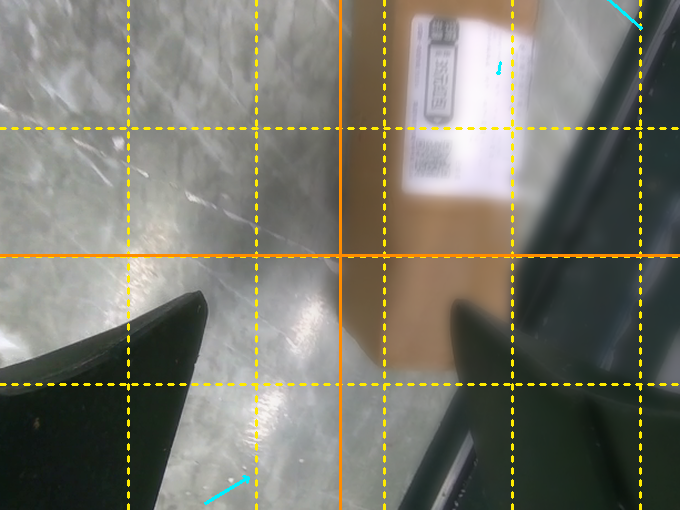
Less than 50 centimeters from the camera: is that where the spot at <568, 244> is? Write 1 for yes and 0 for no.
1

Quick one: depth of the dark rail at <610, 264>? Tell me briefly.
Roughly 31.4 centimeters.

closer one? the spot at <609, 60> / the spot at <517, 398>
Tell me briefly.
The spot at <517, 398> is nearer the lens.

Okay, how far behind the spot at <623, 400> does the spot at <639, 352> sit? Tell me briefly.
26.0 centimeters farther.

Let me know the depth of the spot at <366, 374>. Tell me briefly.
28.1 centimeters, roughly.

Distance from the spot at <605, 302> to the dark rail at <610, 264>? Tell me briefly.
Roughly 2.8 centimeters.

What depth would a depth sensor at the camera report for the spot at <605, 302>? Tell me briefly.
The camera is 31.6 centimeters from the spot at <605, 302>.

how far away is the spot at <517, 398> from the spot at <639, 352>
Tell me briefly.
Looks like 30.6 centimeters.

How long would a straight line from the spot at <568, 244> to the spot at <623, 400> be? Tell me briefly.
Close to 27.2 centimeters.

